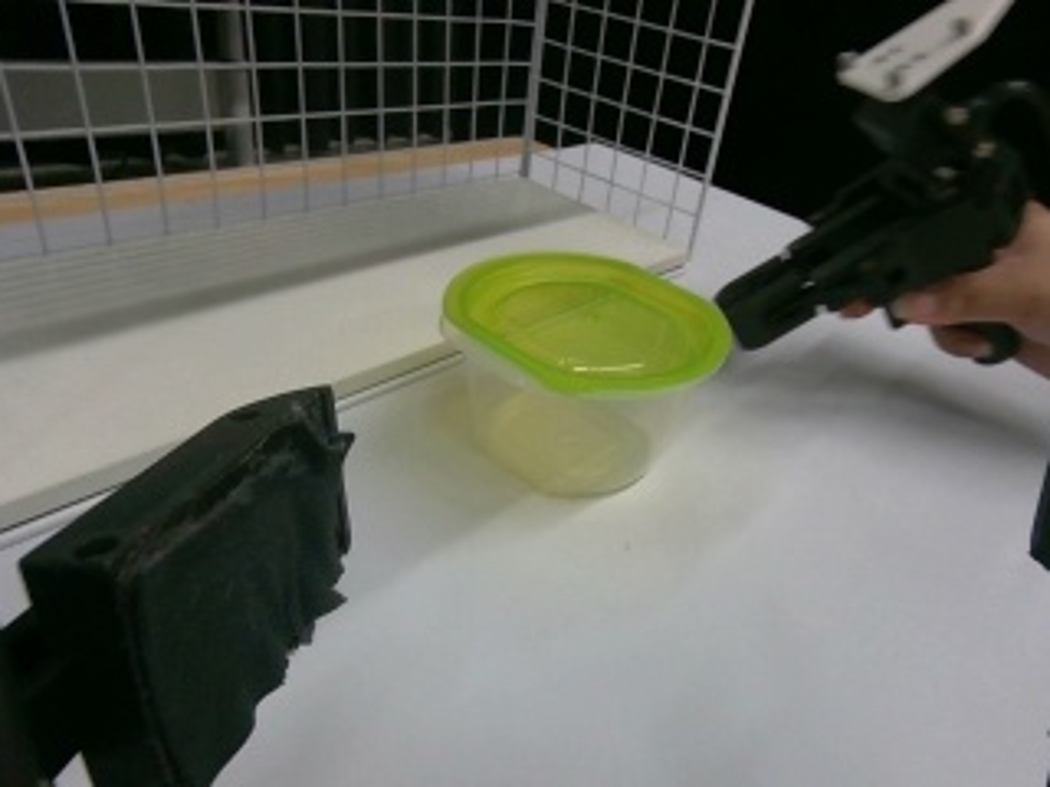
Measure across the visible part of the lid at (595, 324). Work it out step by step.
True size: about 10.4 cm
Edge pixels: (451, 324), (726, 324)
Apparent size = 726 - 451 = 275 px
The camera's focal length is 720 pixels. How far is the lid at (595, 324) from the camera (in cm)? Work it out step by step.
Distance from the camera = focal length * true size / apparent size = 720 * 10.4 / 275 = 27.2 cm
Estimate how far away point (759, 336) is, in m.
0.33
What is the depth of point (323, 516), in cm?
8.3
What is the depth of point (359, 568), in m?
0.23
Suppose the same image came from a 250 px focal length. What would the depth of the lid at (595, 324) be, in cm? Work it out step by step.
Distance from the camera = focal length * true size / apparent size = 250 * 10.4 / 275 = 9.5 cm
